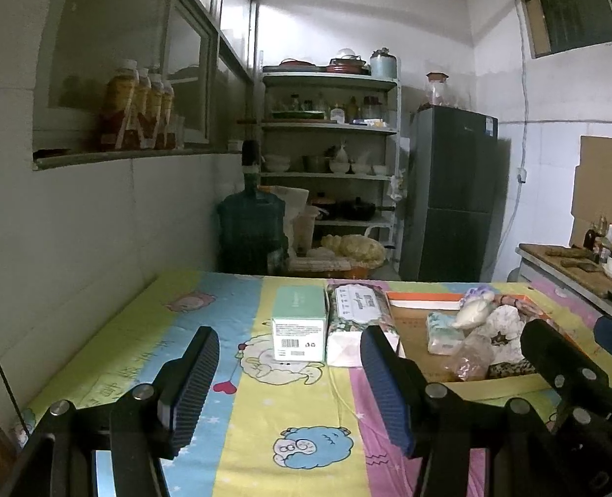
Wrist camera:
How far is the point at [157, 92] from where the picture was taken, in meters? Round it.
0.54 m.
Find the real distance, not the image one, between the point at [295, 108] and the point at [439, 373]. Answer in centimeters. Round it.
220 cm.
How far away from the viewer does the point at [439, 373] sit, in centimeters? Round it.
32 cm.
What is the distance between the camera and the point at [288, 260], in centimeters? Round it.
121 cm.
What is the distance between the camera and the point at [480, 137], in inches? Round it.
69 in.
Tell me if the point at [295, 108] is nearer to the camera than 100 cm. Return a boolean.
False
